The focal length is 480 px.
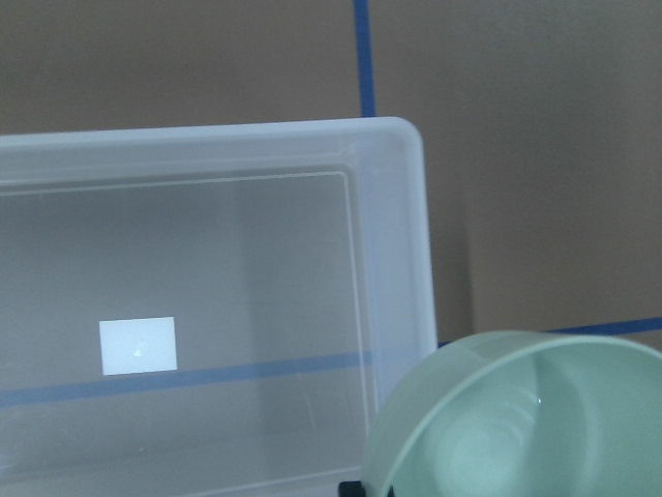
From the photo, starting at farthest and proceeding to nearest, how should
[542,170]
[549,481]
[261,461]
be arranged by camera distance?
[542,170], [261,461], [549,481]

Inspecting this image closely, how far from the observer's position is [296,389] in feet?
1.076

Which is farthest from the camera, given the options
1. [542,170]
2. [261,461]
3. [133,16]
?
[542,170]

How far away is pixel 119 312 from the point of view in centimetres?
30.4

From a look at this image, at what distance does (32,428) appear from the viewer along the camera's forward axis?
11.79 inches

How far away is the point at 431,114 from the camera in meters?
0.331

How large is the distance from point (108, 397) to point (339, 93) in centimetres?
24.7

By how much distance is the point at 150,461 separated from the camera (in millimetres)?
314

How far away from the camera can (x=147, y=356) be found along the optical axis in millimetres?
309

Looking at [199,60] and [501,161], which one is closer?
[199,60]

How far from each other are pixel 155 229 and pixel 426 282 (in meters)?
0.173

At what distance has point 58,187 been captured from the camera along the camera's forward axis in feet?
0.956

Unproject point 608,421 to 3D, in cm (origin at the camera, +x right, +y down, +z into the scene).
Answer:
(11.2, 6.9, 19.3)

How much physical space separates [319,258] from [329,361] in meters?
0.072

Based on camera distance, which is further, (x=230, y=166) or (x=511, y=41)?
(x=511, y=41)

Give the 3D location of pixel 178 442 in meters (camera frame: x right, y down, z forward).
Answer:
(-0.101, 0.126, 0.316)

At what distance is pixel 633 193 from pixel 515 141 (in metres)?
0.105

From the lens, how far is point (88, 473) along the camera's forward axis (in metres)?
0.307

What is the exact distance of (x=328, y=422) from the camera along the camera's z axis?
0.334 meters

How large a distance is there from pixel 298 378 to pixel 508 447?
15.8 cm

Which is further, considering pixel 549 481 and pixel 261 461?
pixel 261 461

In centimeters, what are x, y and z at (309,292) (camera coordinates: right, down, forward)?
(-1.5, 2.8, 32.5)

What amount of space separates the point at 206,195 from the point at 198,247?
3.4cm
